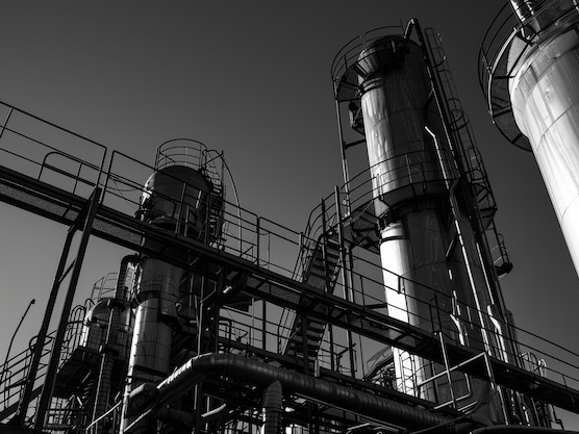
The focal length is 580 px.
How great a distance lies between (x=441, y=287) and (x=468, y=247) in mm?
1270

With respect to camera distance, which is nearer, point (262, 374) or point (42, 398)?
point (42, 398)

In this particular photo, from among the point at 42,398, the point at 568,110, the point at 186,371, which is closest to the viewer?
the point at 42,398

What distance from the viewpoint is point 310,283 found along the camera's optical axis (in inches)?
654

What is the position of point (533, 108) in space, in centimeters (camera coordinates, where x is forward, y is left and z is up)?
(1512, -643, 285)

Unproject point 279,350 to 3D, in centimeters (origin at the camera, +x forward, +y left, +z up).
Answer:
(1635, 28, -376)

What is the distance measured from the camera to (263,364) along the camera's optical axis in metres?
9.35

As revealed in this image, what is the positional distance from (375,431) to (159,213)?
330 inches

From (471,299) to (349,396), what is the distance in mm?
6022

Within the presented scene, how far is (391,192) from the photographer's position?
1691cm

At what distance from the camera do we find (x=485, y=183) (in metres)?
17.5

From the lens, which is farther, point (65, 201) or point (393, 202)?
point (393, 202)

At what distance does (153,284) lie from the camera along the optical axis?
54.7 feet

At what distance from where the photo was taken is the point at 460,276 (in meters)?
15.1

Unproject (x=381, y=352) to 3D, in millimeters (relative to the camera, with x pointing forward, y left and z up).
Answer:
(26742, -4270, -6268)

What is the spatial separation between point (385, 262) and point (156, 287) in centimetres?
662

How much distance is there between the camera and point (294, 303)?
39.0 ft

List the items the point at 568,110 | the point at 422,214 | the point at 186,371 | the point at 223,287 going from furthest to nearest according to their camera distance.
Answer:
1. the point at 422,214
2. the point at 568,110
3. the point at 223,287
4. the point at 186,371

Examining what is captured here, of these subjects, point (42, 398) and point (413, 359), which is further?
point (413, 359)

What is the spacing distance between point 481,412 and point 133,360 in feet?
28.9

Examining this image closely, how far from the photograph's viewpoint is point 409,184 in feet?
54.5

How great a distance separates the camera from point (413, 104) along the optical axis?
60.4 feet

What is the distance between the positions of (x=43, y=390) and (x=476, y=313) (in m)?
10.5
